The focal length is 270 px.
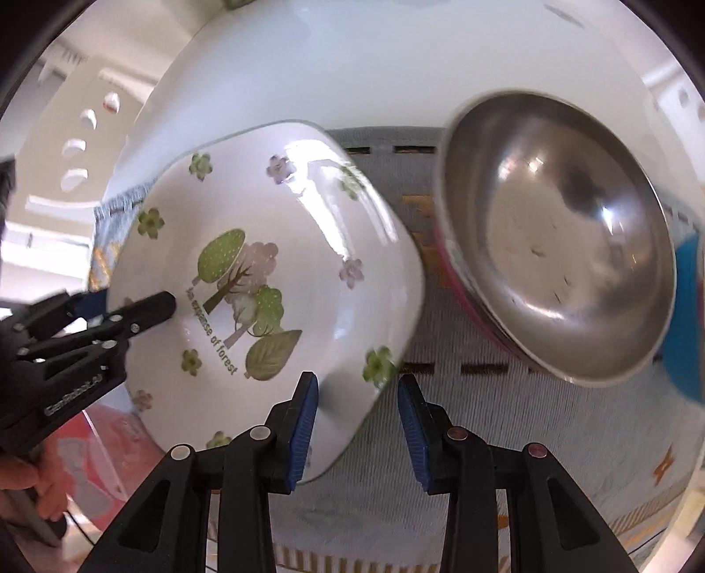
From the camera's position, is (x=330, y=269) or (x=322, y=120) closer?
(x=330, y=269)

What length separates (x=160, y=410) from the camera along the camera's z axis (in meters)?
0.12

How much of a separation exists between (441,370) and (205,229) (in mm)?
144

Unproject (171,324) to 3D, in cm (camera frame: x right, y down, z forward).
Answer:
(-10.7, 0.8, 13.3)

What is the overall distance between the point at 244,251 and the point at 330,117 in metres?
0.11

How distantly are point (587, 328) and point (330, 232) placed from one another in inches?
5.52

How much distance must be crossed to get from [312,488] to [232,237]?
0.465 feet

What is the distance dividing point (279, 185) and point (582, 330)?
17.4cm

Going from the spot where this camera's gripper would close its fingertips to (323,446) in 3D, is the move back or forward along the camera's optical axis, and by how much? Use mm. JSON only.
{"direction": "back", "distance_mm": 23}

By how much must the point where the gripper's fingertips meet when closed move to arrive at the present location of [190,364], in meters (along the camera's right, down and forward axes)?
(-0.093, -0.006, 0.001)

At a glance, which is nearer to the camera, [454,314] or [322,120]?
[454,314]

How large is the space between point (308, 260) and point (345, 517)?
138mm

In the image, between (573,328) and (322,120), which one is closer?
(573,328)

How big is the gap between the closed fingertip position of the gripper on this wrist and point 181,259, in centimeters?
12.1

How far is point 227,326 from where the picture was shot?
128 mm

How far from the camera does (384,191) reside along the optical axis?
5.30 inches

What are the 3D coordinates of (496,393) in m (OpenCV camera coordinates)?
(0.068, 0.040, 0.114)

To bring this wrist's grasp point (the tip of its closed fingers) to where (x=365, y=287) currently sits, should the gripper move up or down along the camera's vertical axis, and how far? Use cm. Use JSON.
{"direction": "up", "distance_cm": 4.6}

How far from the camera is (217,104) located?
179mm

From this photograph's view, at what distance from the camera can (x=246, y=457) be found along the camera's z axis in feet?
0.20

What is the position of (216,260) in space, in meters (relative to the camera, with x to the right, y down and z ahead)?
(-0.074, -0.027, 0.130)

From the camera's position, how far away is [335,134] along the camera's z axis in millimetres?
145

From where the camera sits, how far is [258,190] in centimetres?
12.5

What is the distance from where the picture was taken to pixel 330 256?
115 mm

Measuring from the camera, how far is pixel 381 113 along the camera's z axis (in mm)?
142
